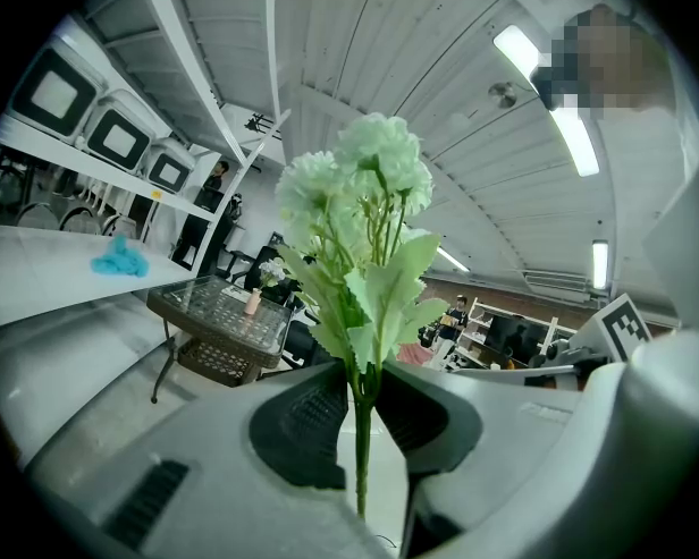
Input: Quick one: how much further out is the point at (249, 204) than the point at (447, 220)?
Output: 0.92 meters
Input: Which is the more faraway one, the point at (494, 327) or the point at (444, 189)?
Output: the point at (494, 327)
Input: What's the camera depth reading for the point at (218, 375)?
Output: 0.69 meters
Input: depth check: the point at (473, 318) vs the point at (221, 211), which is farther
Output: the point at (473, 318)
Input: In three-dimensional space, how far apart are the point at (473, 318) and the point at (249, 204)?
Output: 6.61 meters
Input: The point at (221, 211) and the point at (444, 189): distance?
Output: 2.55 meters
